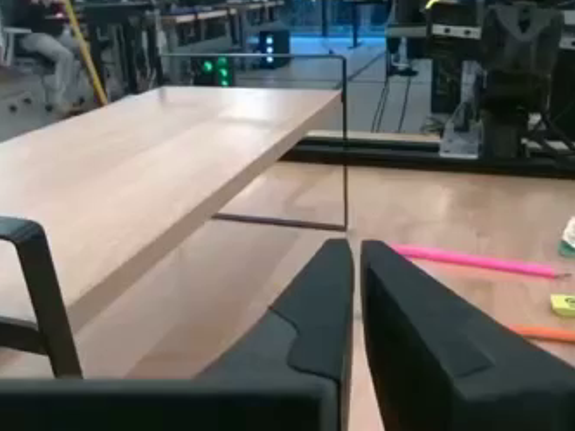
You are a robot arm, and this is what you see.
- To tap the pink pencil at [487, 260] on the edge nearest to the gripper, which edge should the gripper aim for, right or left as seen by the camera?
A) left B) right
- A
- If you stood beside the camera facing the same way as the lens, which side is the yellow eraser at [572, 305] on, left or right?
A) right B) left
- A
